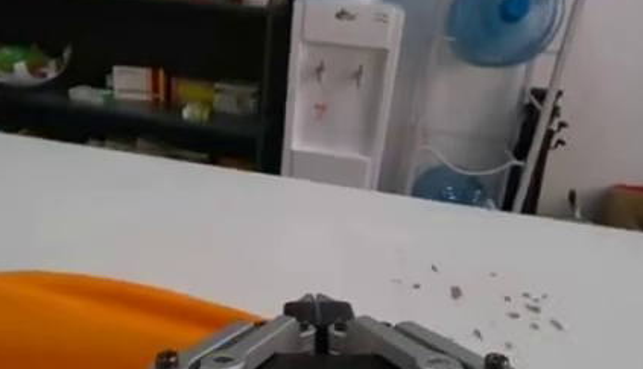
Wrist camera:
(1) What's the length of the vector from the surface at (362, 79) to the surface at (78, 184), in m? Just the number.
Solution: 1.04
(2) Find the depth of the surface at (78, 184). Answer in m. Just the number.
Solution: 0.47
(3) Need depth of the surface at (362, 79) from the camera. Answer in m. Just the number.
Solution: 1.41
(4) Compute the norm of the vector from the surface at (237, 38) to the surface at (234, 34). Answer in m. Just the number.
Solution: 0.02
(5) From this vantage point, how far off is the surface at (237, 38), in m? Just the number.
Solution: 1.71
